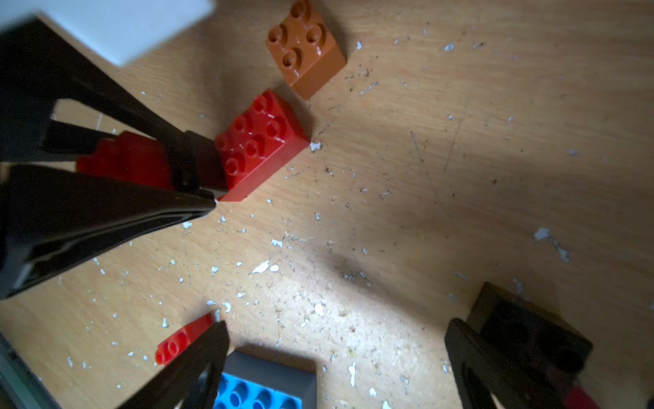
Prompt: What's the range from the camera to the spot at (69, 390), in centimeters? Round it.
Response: 23 cm

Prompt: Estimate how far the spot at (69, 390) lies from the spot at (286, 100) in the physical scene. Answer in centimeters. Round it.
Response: 35 cm

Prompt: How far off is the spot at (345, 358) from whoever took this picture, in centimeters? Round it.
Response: 13 cm

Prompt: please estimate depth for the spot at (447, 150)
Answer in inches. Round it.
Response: 4 in

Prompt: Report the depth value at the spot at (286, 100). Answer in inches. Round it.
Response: 6 in

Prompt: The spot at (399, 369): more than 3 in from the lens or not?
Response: yes

